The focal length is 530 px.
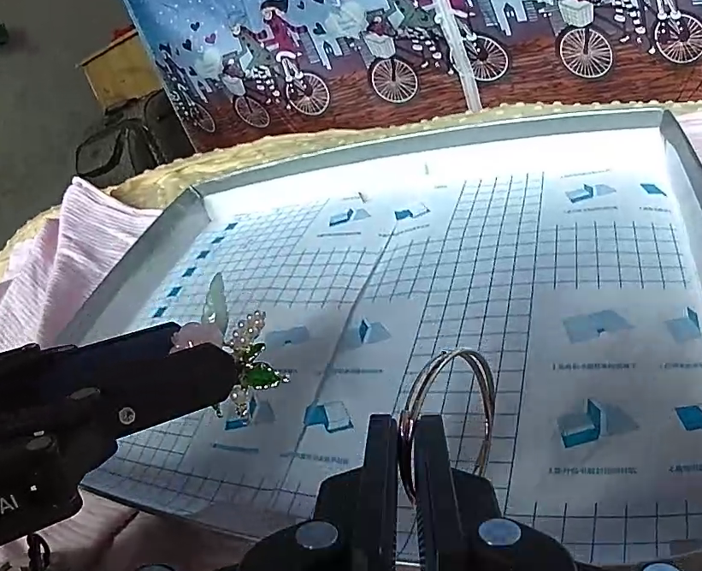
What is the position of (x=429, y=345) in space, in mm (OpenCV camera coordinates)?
(33, 25, 220)

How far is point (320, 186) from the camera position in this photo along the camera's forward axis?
361 millimetres

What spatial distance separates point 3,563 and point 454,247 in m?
0.277

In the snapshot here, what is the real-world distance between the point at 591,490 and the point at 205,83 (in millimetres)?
1205

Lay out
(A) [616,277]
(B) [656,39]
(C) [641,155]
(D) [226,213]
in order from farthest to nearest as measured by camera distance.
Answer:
(B) [656,39]
(D) [226,213]
(C) [641,155]
(A) [616,277]

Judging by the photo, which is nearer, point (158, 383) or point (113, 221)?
point (158, 383)

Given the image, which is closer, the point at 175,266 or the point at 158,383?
the point at 158,383

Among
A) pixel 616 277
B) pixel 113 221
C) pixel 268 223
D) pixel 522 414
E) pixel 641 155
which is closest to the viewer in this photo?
pixel 522 414

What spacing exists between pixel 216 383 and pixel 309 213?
0.686ft

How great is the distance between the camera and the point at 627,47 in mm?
721

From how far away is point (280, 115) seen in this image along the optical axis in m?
1.107

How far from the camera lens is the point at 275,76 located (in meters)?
1.050

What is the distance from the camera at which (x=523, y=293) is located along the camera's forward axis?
0.727ft

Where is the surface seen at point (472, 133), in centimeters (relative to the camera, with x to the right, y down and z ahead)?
(7.2, -9.3, 30.4)

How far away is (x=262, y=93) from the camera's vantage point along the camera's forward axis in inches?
43.00

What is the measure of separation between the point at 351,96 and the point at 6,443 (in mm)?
1008

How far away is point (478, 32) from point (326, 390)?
2.628ft

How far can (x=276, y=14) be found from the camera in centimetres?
94.9

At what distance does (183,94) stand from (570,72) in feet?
3.002

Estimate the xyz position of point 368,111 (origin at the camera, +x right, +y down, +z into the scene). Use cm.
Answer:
(3.0, -35.0, 102.1)

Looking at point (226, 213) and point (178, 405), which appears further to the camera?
point (226, 213)

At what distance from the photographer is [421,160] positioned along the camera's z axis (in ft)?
1.062

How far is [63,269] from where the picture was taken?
38.7 centimetres
